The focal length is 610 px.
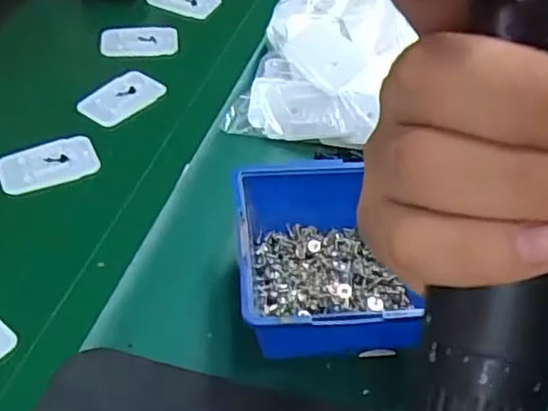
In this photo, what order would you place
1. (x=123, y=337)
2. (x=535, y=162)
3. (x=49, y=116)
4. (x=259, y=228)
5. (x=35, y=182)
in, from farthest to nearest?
(x=49, y=116) > (x=35, y=182) > (x=259, y=228) > (x=123, y=337) > (x=535, y=162)

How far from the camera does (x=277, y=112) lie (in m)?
0.471

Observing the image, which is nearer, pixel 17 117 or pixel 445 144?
pixel 445 144

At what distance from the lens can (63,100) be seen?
2.139 feet

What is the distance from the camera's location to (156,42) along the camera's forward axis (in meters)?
0.568

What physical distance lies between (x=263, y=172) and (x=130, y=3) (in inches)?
13.34

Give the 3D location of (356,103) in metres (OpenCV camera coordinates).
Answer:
(0.062, -0.077, 0.465)

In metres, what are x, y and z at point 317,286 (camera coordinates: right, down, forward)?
(0.026, 0.048, 0.365)

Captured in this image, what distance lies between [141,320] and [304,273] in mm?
101

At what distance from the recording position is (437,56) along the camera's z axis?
0.137m

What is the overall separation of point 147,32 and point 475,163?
49.5 centimetres

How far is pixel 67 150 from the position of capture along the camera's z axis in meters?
0.464

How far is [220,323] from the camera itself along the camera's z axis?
0.365m

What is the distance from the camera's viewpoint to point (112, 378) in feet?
1.091

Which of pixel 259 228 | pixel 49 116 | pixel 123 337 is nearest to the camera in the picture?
pixel 123 337

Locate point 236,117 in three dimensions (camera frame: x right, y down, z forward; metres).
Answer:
(-0.029, -0.068, 0.478)

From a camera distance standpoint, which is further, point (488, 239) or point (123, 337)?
point (123, 337)

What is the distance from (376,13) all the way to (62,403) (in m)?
0.388

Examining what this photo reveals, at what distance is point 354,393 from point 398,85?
0.775 feet

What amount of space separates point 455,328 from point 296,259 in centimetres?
23.2

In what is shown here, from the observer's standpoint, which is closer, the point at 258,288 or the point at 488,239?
the point at 488,239

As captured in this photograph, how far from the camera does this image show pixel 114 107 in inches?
19.76

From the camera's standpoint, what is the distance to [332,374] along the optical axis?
1.145 feet
